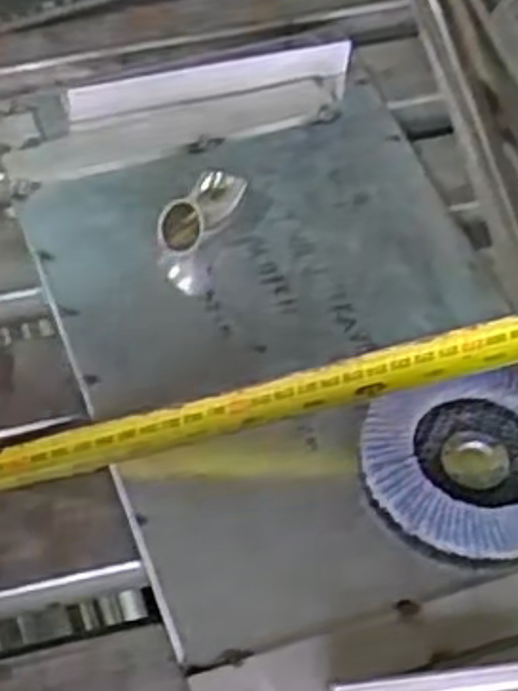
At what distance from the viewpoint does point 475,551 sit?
1.482 ft

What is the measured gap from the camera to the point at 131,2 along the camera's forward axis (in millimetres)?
635

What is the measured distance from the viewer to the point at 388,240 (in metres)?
0.55

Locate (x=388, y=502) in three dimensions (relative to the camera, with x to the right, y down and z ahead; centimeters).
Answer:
(5.2, 6.4, 46.1)

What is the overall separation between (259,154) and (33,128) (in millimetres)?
114

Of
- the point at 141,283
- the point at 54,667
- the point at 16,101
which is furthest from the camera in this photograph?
the point at 16,101

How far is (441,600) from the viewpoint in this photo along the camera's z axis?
441 mm

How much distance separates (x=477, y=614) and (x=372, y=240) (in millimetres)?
192

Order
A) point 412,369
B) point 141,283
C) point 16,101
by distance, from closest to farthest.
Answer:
point 412,369 < point 141,283 < point 16,101

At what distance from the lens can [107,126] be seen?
1.901 feet

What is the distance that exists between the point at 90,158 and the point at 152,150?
1.23 inches

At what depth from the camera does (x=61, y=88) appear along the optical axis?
592 millimetres

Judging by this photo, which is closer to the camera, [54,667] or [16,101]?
[54,667]

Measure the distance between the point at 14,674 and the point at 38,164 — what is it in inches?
10.33

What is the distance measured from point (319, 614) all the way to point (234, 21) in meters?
0.35

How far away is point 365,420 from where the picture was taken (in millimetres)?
472

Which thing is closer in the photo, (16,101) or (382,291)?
(382,291)

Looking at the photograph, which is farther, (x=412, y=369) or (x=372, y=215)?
(x=372, y=215)

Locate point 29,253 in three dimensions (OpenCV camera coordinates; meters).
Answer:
(-0.108, -0.043, 0.535)

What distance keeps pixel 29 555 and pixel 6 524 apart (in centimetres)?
1.8

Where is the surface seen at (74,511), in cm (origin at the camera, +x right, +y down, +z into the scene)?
(-7.7, 6.9, 46.5)

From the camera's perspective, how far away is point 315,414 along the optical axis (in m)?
0.47

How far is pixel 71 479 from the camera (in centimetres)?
47.3
